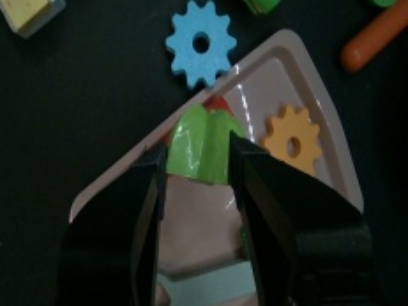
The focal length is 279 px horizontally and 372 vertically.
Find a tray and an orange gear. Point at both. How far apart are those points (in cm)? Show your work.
Tray: pixel (200, 225), depth ≈ 20.9 cm
Orange gear: pixel (292, 135), depth ≈ 20.6 cm
Difference across the image ≈ 8.5 cm
Depth difference = 20.9 - 20.6 = 0.3 cm
Straight-line distance = √(difference across the image² + depth difference²) = √(8.5² + 0.3²) = 8.5 cm
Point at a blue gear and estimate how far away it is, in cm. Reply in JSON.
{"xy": [202, 43], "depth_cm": 20.4}
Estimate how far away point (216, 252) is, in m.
0.210
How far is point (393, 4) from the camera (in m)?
0.212
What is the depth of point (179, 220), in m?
0.207
